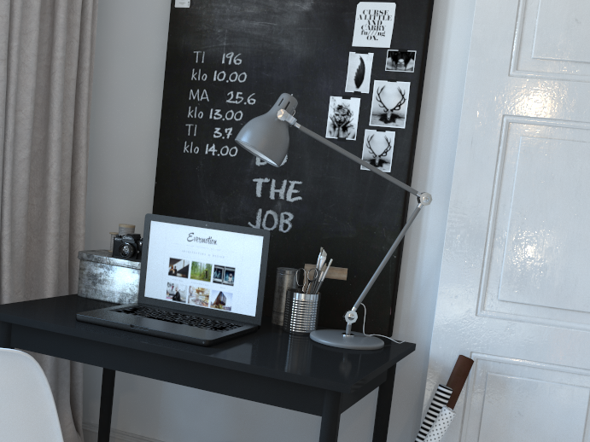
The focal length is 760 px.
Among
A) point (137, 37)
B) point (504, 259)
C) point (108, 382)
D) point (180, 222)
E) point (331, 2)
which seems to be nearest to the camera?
point (504, 259)

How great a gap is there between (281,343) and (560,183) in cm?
94

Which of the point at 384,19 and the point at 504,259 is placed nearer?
the point at 504,259

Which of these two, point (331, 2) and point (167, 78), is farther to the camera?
point (167, 78)

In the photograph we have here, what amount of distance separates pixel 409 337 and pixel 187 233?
0.81 metres

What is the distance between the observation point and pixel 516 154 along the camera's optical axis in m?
2.24

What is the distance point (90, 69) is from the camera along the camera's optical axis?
287 cm

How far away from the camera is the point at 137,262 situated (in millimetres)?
2483

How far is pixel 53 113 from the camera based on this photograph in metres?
2.67

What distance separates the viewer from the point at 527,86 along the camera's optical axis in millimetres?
2227

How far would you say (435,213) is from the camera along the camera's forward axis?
8.14 feet

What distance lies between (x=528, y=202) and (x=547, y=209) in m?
0.06

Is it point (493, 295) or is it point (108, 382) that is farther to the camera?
point (108, 382)

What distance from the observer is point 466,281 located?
2278 mm

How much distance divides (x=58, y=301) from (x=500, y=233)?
141cm

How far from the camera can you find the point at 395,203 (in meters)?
2.47

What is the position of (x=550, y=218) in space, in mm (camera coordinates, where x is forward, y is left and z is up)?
(2217, -754, 9)

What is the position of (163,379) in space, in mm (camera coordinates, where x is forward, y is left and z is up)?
(2040, 356, -429)

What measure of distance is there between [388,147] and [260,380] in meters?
0.94

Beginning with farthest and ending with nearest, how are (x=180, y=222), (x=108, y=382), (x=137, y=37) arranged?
(x=137, y=37) → (x=108, y=382) → (x=180, y=222)

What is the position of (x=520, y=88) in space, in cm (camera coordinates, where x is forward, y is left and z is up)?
(223, -66, 39)

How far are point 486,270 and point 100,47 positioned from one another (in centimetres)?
171

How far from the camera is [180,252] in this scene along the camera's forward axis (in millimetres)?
2409
